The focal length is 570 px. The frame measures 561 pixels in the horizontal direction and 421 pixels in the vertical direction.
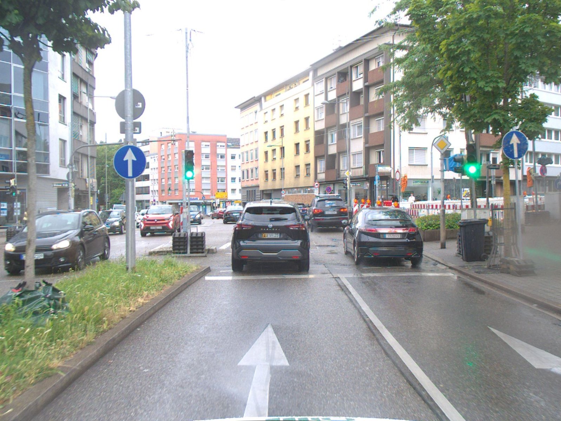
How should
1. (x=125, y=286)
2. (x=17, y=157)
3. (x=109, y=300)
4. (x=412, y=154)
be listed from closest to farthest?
1. (x=109, y=300)
2. (x=125, y=286)
3. (x=17, y=157)
4. (x=412, y=154)

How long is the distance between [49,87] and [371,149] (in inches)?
1255

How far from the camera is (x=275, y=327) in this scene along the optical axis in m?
7.18

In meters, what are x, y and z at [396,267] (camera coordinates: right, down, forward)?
(2.89, 1.35, 14.09)

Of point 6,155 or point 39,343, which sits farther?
point 6,155

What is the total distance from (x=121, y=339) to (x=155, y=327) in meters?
0.87

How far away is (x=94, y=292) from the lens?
7.89m

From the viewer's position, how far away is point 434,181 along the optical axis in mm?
55001

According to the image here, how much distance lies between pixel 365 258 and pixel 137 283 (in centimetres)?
688

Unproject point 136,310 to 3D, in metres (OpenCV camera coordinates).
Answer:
(-1.93, 1.27, 7.60)

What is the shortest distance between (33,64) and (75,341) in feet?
9.41

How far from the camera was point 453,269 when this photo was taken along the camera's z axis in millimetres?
13616

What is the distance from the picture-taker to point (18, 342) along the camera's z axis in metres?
5.31

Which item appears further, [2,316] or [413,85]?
[413,85]

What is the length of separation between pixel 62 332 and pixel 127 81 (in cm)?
601

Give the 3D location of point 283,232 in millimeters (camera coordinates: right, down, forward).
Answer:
(69, 456, 12321)

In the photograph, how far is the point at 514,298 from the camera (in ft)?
32.2

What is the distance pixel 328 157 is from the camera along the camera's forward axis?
65.1 meters

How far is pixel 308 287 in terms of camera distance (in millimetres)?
10758

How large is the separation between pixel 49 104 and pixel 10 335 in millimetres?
32788

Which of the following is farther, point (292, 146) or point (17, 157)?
point (292, 146)

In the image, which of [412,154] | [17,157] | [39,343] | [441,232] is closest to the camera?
[39,343]

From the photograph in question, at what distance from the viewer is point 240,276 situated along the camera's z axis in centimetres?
1233
